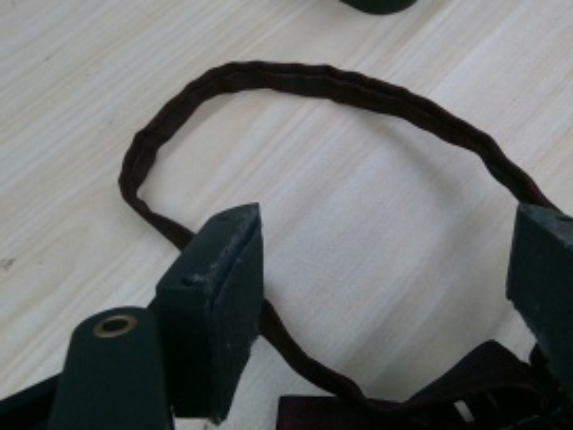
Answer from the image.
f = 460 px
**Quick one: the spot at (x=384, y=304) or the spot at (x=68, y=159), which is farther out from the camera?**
the spot at (x=68, y=159)

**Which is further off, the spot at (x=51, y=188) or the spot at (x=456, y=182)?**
the spot at (x=51, y=188)

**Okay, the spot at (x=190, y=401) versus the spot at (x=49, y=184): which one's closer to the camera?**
the spot at (x=190, y=401)

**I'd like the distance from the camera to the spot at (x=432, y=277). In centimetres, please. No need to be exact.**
15 cm

